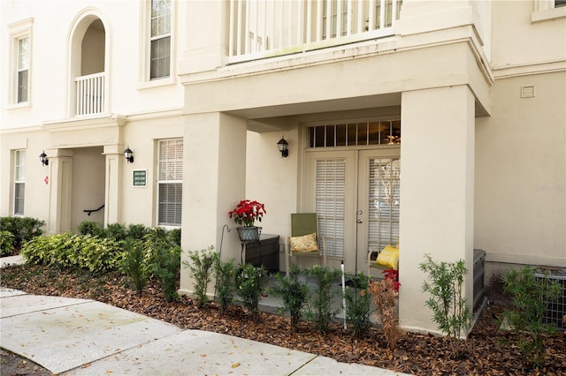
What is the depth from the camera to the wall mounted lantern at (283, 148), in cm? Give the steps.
Edges: (281, 137), (284, 157)
Actual size across the view ≈ 38.4 cm
Size in the image = √((284 - 281)² + (157 - 137)²) = 20 px
Focal length ≈ 420 px
Distance = focal length × actual size / size in the image = 420 × 38.4 / 20 = 806.4 cm
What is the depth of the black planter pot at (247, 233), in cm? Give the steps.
Edges: (236, 229), (262, 229)
Actual size across the view ≈ 36.3 cm
Size in the image = 262 - 236 = 26 px
Distance = focal length × actual size / size in the image = 420 × 36.3 / 26 = 586.4 cm
